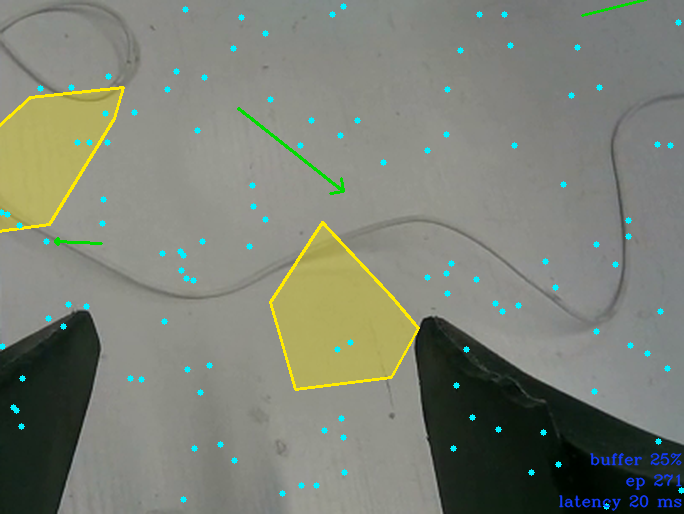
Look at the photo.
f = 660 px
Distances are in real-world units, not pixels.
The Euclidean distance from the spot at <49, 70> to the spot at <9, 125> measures 4 cm.
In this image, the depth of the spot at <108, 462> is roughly 25 cm.
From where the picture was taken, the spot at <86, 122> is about 31 cm away.
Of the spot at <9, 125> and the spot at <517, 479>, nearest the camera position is the spot at <517, 479>.
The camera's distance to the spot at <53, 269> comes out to 27 cm.
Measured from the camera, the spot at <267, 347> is 28 cm away.
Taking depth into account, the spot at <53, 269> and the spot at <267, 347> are 10 cm apart.
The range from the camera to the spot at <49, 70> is 32 cm.
